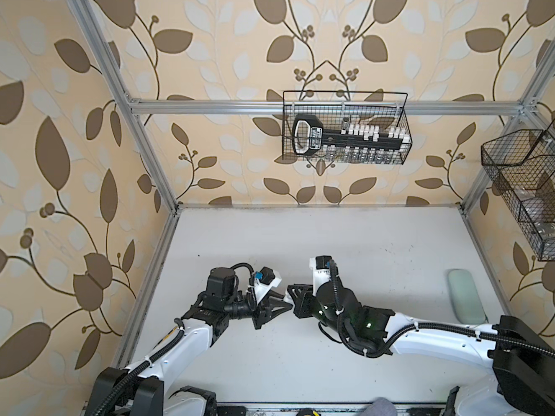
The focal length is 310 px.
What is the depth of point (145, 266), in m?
1.089
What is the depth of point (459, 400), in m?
0.641
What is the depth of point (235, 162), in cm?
110.2
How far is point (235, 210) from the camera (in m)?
1.228
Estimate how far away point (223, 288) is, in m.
0.681
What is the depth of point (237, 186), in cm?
119.5
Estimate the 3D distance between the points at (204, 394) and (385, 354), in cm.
40.0
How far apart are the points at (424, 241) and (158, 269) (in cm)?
94.9
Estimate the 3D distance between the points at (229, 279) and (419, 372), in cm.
57.8
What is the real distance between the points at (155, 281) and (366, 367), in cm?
73.4
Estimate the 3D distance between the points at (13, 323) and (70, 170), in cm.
35.4
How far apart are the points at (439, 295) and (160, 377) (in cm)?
83.7
